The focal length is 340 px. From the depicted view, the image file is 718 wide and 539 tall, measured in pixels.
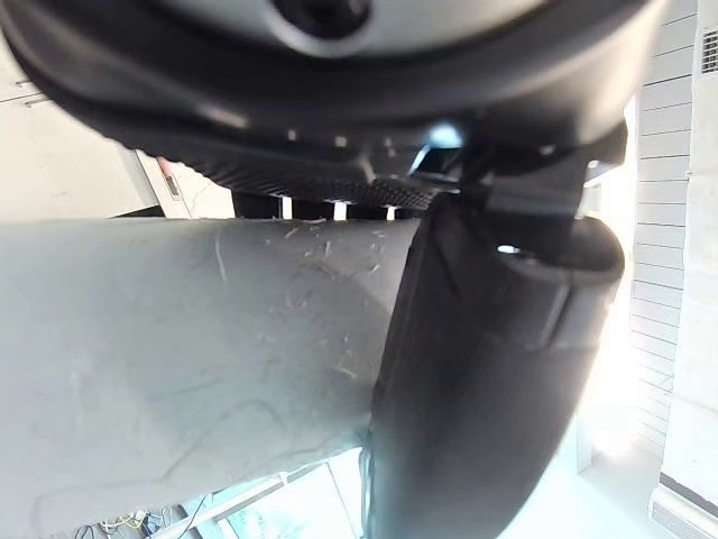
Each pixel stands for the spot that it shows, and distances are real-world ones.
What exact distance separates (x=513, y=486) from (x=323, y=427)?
0.140ft

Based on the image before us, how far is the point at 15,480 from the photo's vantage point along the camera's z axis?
0.215 ft

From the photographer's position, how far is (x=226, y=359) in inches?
3.17

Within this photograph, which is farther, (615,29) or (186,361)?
(186,361)

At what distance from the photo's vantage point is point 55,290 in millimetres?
74

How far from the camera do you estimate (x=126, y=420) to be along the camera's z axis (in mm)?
72

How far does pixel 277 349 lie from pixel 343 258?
0.03 meters

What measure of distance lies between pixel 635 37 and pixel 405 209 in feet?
0.24

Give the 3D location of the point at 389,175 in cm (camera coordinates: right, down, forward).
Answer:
(0.3, -1.9, 6.0)

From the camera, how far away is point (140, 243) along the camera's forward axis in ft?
0.27

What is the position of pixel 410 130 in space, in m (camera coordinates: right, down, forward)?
(0.005, -0.022, 0.048)

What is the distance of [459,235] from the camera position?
0.170ft

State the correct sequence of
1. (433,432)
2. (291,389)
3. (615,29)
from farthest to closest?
(291,389), (433,432), (615,29)

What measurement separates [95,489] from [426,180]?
0.294 feet

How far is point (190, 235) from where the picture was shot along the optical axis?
0.09m

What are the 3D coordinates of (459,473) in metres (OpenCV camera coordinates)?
(0.016, 0.035, 0.063)

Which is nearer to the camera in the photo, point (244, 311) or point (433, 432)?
point (433, 432)

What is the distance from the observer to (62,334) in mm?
73

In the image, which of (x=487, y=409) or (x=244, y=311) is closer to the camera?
(x=487, y=409)

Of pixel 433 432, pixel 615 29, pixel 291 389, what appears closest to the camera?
pixel 615 29

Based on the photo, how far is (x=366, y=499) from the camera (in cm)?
7.9

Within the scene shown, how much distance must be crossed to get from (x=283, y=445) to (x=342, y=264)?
48mm

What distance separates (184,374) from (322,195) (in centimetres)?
5.3
